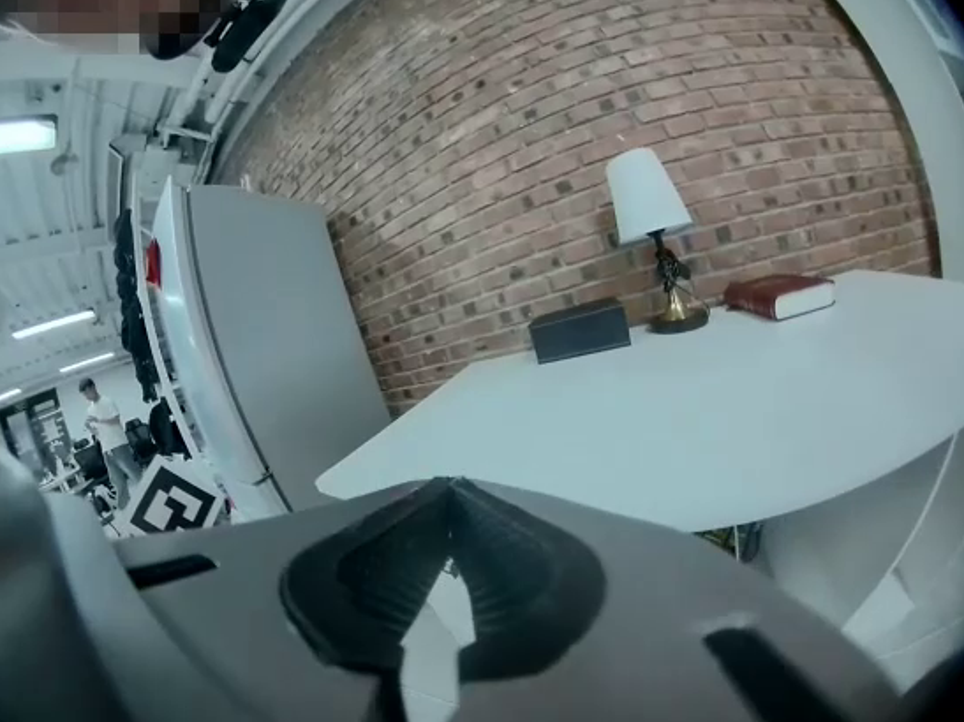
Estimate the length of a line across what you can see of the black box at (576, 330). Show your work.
Actual size ≈ 19.7 cm
Endpoints: (533, 340), (626, 320)
Apparent size = √((626 − 533)² + (340 − 320)²) = 95 px
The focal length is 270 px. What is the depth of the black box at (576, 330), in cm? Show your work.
Depth = focal length × actual size / apparent size = 270 × 19.7 / 95 = 56.0 cm
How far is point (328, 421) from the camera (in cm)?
76.8
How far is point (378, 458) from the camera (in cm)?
38.7
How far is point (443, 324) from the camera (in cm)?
87.0
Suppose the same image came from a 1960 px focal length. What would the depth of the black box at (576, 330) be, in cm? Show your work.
Depth = focal length × actual size / apparent size = 1960 × 19.7 / 95 = 406.4 cm
